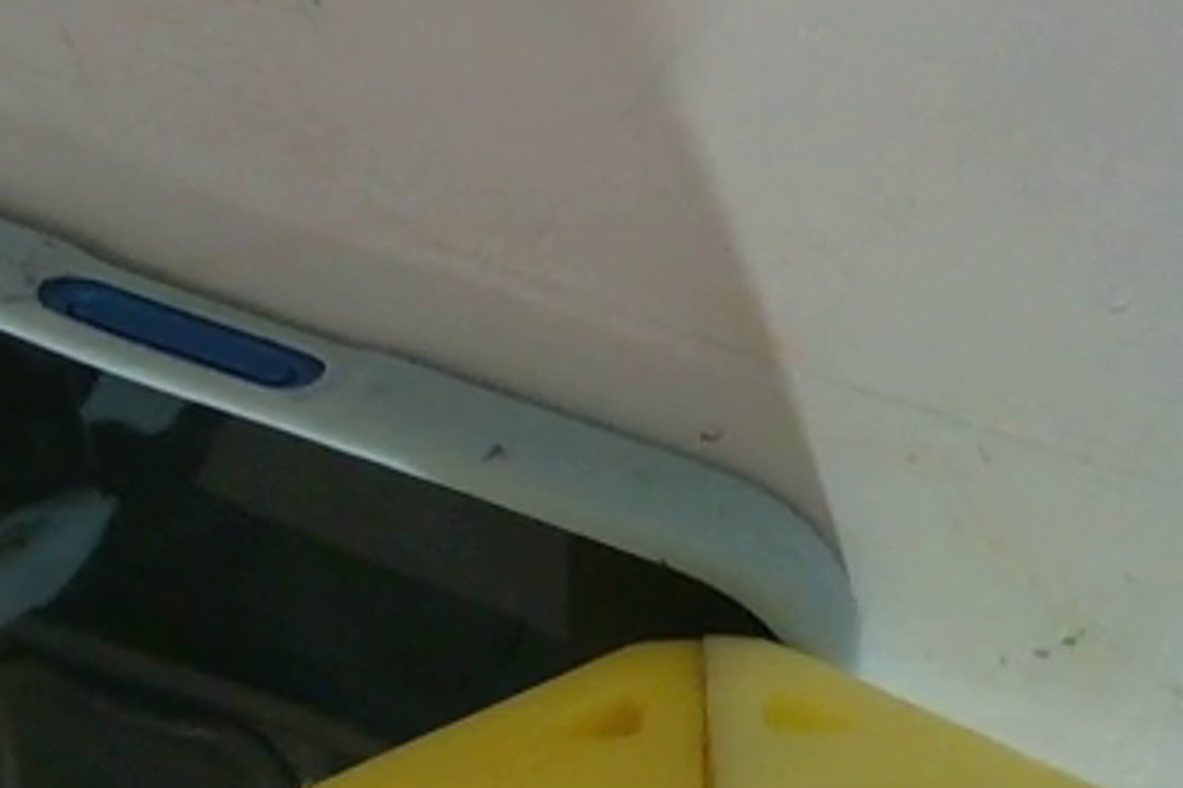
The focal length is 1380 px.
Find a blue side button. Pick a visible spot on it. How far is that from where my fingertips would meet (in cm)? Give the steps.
Where the fingertips would meet: at (709, 716), depth ≈ 9.4 cm
Blue side button: at (180, 334), depth ≈ 9.5 cm
Forward = object depth − fingertip depth = 9.5 − 9.4 = 0.1 cm
Right of the fingertips ≈ -3.7 cm
Down from the fingertips ≈ -2.6 cm
Distance = √(forward² + right² + down²) = √(0.1² + (-3.7)² + (-2.6)²) = 4.5 cm
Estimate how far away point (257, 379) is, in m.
0.093
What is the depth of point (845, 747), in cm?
7.6
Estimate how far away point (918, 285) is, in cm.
8.5
